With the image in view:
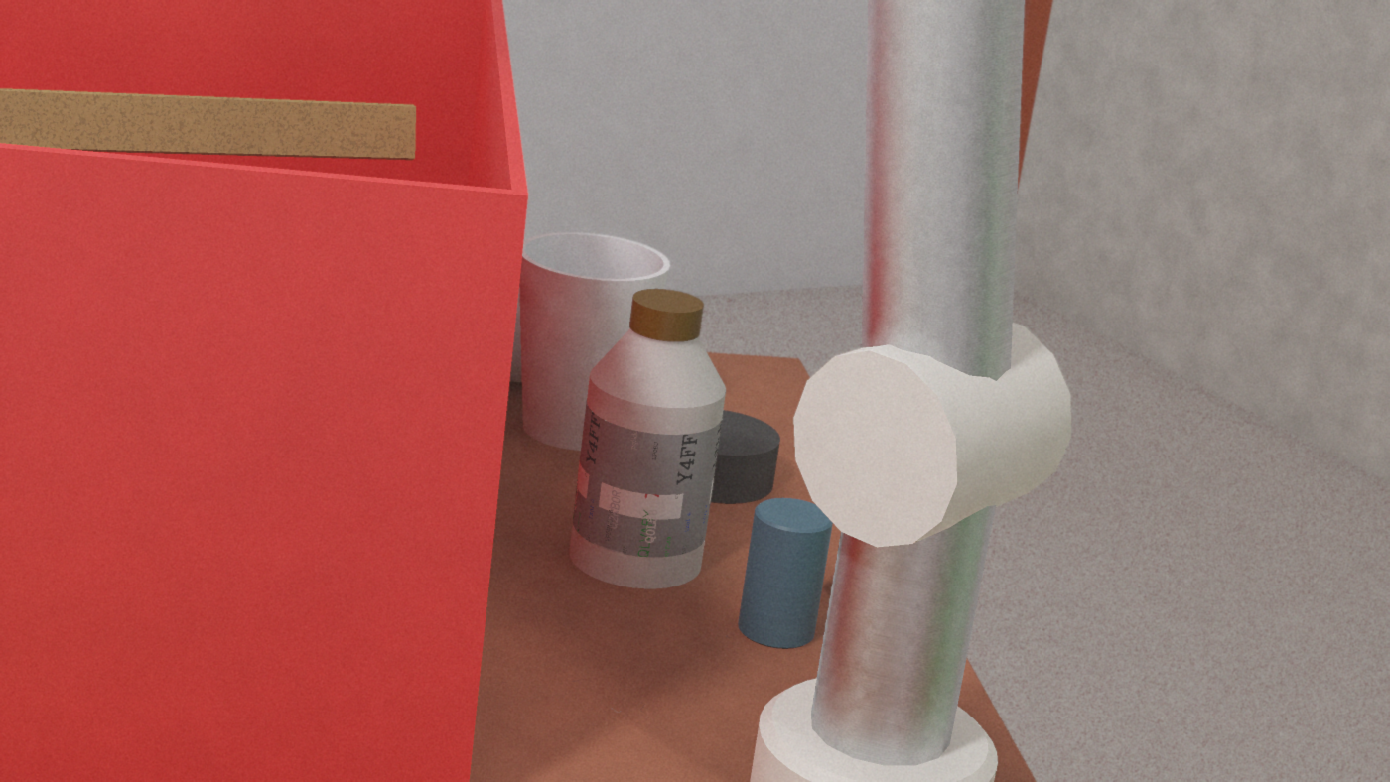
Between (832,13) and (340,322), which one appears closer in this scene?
(340,322)

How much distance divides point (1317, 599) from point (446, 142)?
228.7 centimetres

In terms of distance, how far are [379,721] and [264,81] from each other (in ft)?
1.37

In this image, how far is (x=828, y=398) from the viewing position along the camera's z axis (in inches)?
26.51

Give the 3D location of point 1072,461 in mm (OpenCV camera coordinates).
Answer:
(617, 116, 3419)

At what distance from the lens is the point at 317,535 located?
0.67 meters

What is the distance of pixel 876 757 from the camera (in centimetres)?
70.9

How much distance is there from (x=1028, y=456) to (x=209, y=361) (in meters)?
0.26

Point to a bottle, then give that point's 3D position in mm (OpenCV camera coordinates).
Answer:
(648, 449), at (-19, 24, 867)

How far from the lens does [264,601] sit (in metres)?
0.67

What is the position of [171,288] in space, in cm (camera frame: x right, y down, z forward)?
(-15.8, -3.1, 63.1)

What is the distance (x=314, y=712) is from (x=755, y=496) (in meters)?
0.34

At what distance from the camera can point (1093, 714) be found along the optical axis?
8.586 feet

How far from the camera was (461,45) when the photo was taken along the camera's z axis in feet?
3.31

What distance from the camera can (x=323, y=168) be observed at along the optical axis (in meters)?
1.02

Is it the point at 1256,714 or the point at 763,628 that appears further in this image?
the point at 1256,714

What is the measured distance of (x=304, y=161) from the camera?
102.3 cm

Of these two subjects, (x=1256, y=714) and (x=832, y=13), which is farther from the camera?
(x=832, y=13)
